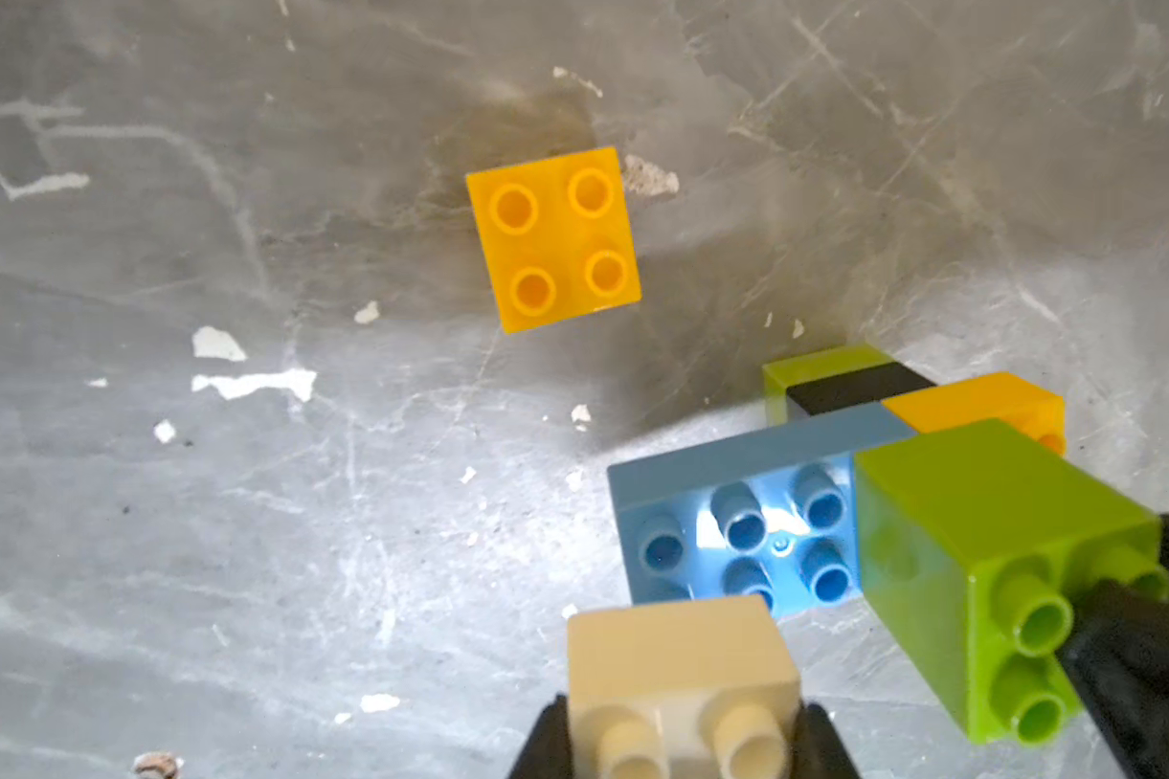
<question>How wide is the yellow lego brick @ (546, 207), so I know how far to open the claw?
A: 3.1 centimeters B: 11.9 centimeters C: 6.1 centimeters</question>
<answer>A: 3.1 centimeters</answer>
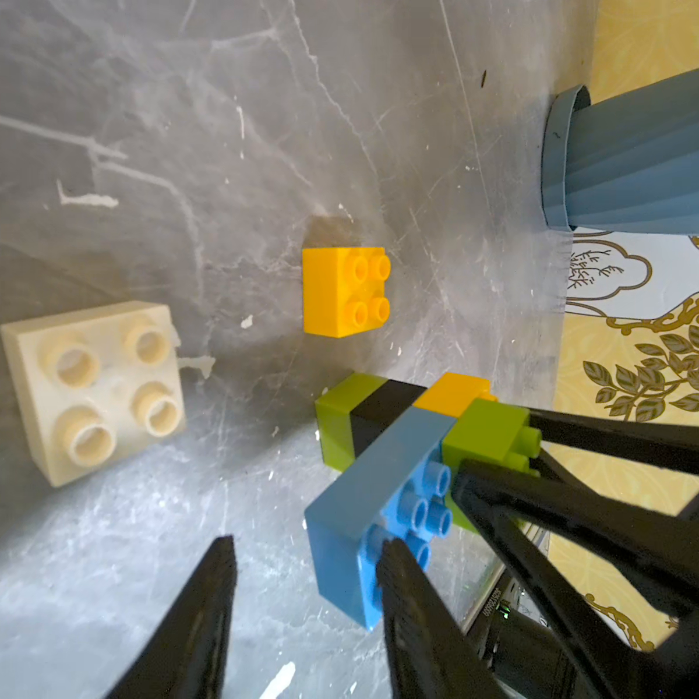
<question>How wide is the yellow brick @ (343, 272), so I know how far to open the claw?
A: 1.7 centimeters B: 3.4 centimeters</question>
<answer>B: 3.4 centimeters</answer>
